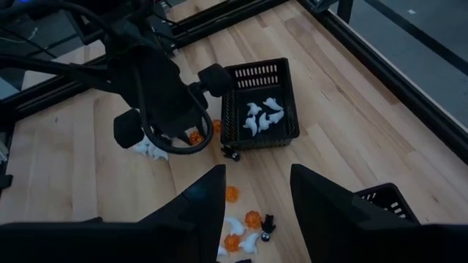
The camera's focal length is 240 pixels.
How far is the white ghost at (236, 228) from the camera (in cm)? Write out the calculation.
Actual span ≈ 2.6 cm
Endpoints: (232, 217), (239, 235)
Span in the image = √((239 − 232)² + (235 − 217)²) = 19 px
Depth = focal length × actual span / span in the image = 240 × 2.6 / 19 = 32.8 cm
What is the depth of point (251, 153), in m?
0.387
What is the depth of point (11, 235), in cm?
3.5
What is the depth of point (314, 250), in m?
0.082
